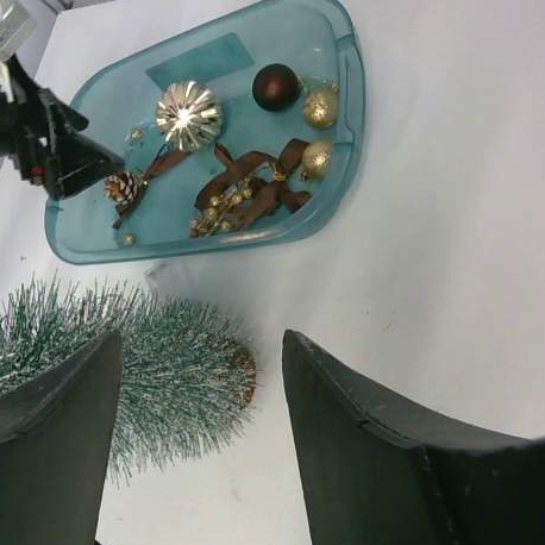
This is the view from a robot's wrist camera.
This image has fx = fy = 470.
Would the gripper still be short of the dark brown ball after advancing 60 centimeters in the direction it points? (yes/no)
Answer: no
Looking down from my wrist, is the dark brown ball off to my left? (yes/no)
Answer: no
